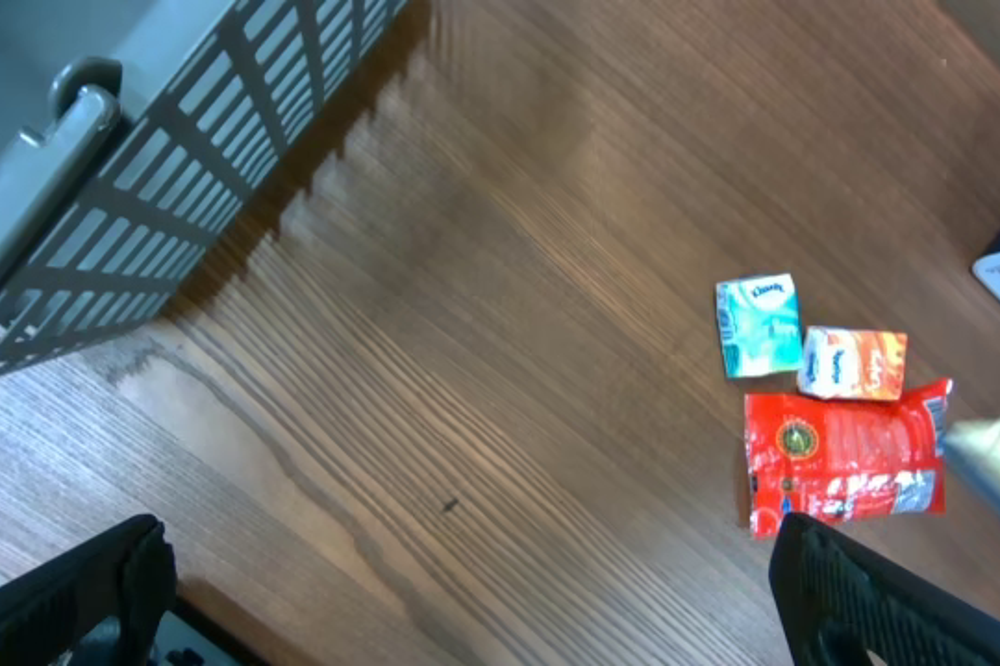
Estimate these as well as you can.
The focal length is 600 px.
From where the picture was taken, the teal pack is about 17.2 inches away.
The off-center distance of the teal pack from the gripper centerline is 8.2 inches to the right.
